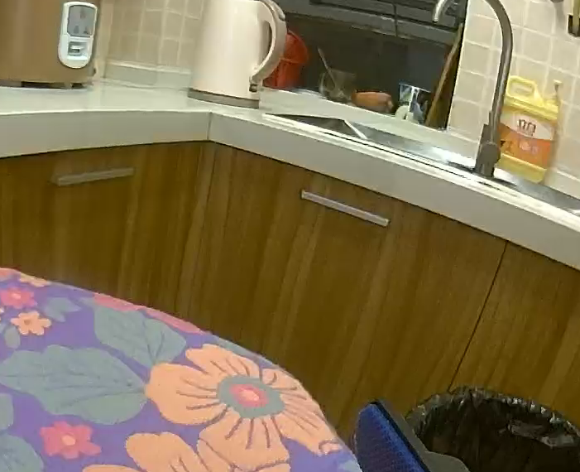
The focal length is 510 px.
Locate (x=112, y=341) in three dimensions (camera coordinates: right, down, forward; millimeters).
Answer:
(-113, 68, 308)

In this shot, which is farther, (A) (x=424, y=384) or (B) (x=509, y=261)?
(A) (x=424, y=384)

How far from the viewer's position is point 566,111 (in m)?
1.078

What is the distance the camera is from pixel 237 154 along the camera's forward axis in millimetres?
830

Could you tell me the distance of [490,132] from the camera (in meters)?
1.014

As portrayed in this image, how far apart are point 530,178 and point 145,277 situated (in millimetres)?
871

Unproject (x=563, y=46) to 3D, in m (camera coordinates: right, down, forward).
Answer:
(0.689, -0.452, 1.049)

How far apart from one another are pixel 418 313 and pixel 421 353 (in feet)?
0.210

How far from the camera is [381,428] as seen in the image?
0.339 ft

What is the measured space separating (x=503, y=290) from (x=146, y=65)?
1030 mm

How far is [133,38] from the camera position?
1255 mm

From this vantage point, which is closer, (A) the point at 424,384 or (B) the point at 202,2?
(A) the point at 424,384

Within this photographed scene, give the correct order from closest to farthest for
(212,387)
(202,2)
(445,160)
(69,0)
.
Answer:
(212,387) → (69,0) → (445,160) → (202,2)

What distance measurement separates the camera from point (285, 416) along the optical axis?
0.285m

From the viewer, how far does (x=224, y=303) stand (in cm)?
90.4

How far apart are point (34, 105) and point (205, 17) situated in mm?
554

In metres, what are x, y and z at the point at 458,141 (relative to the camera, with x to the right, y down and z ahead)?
(0.423, -0.231, 1.196)

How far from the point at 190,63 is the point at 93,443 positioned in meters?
1.258

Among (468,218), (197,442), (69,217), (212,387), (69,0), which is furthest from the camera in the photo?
(69,0)

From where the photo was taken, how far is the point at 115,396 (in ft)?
0.861

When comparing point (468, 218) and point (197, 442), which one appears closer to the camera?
point (197, 442)

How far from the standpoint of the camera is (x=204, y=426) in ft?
0.854

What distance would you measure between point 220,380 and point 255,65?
833mm
